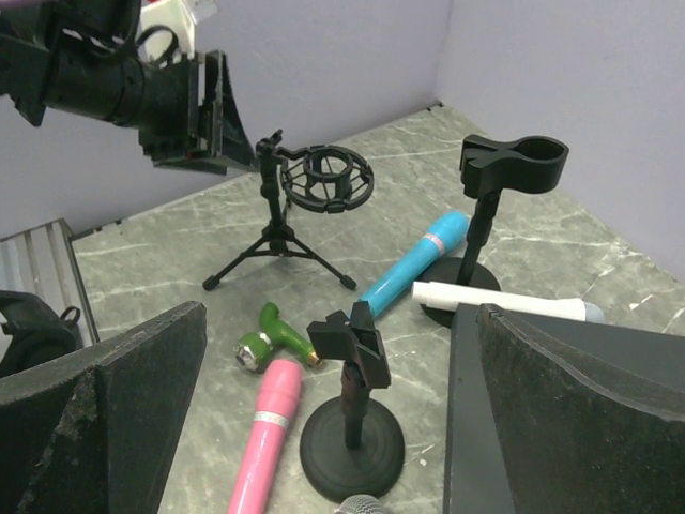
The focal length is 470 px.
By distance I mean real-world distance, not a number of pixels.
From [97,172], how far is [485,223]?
55.7 cm

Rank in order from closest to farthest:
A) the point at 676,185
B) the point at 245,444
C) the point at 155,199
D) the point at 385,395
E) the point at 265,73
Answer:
the point at 245,444 < the point at 385,395 < the point at 676,185 < the point at 265,73 < the point at 155,199

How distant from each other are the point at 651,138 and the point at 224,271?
590mm

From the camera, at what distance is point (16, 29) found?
302 millimetres

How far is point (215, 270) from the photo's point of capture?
0.648 meters

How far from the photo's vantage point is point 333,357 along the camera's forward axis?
34.0 cm

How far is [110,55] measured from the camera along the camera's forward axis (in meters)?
0.350

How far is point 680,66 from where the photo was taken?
533 mm

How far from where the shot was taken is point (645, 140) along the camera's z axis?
0.602m

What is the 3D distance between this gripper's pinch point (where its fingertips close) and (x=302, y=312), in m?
0.459

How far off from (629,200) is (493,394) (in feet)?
2.147

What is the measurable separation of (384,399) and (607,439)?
475mm

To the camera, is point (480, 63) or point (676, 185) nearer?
point (676, 185)

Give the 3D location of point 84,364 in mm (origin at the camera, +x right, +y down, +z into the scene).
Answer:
(-51, 21, 93)

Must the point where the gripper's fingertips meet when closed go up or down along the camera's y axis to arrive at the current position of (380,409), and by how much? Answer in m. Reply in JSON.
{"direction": "down", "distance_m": 0.148}

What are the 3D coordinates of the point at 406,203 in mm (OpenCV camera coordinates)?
(101, -83, 730)

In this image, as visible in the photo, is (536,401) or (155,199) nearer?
(536,401)

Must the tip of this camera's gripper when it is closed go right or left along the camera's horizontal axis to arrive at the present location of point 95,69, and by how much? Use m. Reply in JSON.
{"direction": "left", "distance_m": 0.181}

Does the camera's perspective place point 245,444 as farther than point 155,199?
No

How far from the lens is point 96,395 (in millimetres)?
90

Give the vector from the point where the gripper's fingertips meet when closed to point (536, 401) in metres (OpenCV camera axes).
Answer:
(0.042, 0.012, -0.053)

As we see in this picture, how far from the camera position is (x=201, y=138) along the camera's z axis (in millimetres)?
413

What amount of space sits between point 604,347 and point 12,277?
0.755 metres

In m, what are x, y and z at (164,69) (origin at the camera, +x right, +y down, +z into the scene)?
(-0.154, -0.163, 0.404)

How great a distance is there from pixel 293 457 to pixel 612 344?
0.370 meters

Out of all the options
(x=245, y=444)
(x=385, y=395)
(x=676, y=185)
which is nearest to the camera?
(x=245, y=444)

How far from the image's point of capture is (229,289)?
2.060 ft
